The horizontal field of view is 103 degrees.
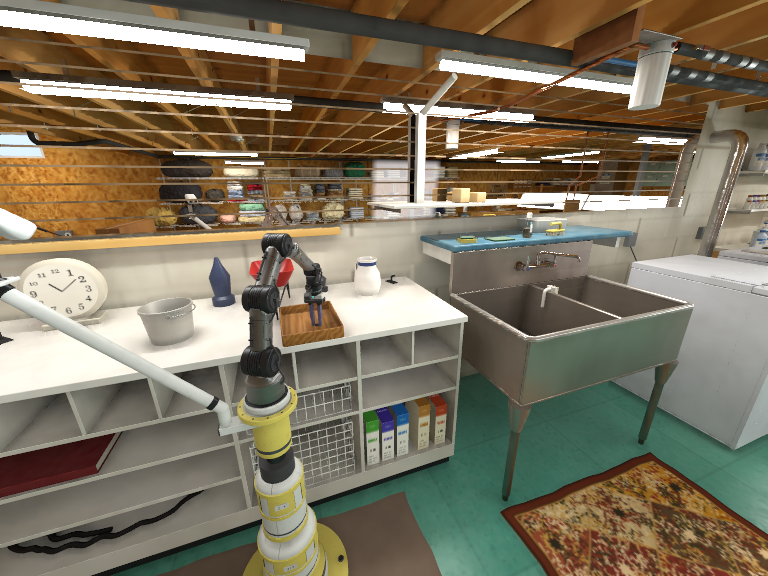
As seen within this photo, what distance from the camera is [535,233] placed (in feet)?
6.778

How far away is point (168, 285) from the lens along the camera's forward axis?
5.329 ft

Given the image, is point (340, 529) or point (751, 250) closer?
point (340, 529)

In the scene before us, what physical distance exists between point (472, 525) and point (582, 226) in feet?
7.141

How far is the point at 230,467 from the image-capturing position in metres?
1.327

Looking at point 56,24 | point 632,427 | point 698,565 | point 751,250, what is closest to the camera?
point 56,24

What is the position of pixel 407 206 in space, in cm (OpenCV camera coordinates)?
(12.8, -44.3, 166.4)

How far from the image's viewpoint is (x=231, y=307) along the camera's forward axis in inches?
61.72

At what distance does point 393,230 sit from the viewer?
196.5cm

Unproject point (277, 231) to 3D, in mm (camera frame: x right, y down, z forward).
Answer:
(-585, -311, 1683)

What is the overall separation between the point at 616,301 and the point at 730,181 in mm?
1957

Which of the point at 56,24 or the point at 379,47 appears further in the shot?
the point at 379,47

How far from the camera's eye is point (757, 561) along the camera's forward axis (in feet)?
4.196

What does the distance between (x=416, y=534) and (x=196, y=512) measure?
0.976 metres

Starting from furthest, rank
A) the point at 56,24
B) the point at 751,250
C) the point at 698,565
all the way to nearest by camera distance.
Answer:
1. the point at 751,250
2. the point at 698,565
3. the point at 56,24

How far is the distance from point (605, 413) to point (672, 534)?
2.677 feet

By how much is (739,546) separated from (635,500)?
35.6 centimetres

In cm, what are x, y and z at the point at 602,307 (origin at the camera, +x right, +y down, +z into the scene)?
(143.7, 12.8, 201.4)

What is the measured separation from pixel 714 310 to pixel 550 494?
1.457 metres

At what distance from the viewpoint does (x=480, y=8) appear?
49.25 inches

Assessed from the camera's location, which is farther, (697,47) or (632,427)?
(632,427)

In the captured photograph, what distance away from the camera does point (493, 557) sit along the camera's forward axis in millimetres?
1307

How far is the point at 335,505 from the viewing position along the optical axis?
1.528m
